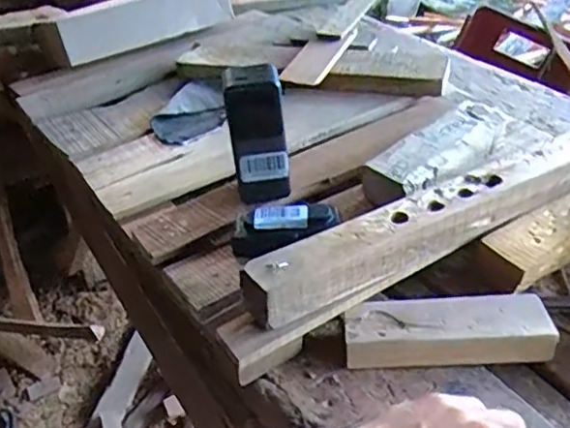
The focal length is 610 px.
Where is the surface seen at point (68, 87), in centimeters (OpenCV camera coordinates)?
(-30.9, -18.0, 86.3)

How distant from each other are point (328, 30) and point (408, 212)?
1.390 ft

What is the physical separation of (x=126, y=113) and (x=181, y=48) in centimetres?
17.4

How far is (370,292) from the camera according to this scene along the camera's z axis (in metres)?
0.532

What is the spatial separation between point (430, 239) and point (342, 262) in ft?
0.311

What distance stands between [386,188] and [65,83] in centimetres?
51.5

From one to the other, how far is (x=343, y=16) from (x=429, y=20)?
1680mm

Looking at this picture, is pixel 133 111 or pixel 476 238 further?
pixel 133 111

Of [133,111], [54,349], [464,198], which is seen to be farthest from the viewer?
[54,349]

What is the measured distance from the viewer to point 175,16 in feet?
3.764

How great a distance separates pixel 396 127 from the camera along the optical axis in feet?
2.429

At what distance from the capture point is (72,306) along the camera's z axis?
1.534 metres

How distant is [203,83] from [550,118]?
480 mm

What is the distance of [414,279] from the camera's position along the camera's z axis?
56.8 centimetres

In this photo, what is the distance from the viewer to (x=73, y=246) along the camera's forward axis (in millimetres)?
1343

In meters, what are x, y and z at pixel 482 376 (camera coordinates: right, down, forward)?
(0.164, 0.134, 0.502)

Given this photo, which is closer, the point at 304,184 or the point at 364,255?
the point at 364,255

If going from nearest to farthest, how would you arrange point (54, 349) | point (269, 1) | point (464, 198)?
point (464, 198) → point (269, 1) → point (54, 349)

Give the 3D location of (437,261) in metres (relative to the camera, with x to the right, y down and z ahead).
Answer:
(0.148, 0.046, 0.586)

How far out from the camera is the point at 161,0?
1108 mm

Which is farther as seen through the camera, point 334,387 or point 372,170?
point 372,170

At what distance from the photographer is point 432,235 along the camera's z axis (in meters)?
0.536

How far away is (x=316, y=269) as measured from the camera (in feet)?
1.601
